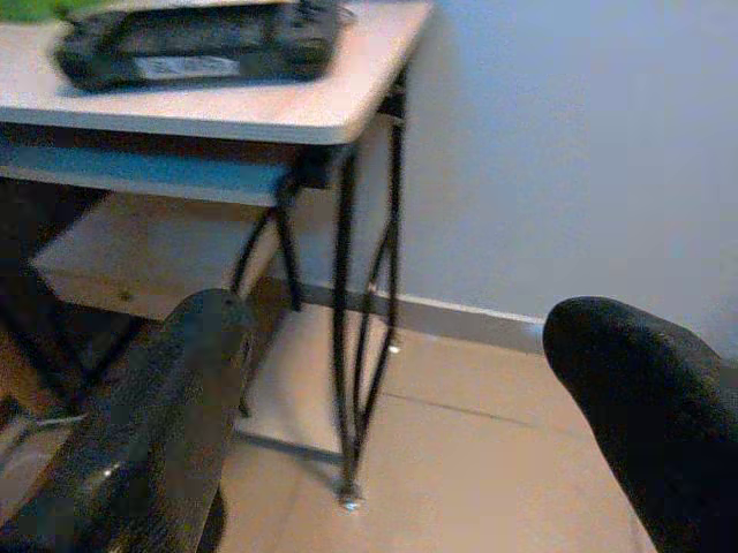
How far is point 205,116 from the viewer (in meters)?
0.311

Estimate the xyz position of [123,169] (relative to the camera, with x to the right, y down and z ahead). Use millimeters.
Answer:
(-205, -85, 391)

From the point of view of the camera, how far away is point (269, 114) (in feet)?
1.005

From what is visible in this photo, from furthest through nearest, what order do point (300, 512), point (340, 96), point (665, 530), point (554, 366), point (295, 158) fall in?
point (300, 512) > point (295, 158) > point (340, 96) > point (554, 366) > point (665, 530)

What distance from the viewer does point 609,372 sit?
8.1 centimetres

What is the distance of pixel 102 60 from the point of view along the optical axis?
334mm

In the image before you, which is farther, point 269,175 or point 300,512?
point 300,512

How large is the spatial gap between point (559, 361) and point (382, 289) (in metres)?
0.905

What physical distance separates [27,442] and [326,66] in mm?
943

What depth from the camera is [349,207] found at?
1.553 feet

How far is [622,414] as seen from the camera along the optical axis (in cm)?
7.7

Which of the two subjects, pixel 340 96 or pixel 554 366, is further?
pixel 340 96

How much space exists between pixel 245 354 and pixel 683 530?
0.078 metres

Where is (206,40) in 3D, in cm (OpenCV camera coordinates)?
(-11.6, -16.5, 33.3)

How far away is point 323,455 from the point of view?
85.4 centimetres

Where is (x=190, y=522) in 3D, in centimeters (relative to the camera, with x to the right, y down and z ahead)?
(-2.6, 3.7, 6.9)

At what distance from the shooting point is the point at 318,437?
0.834 meters

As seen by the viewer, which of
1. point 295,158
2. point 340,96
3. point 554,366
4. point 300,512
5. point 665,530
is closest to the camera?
point 665,530

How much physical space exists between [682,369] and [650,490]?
0.063 feet

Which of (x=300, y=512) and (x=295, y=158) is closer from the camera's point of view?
(x=295, y=158)

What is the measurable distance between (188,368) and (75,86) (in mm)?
376

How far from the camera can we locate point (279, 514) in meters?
0.798
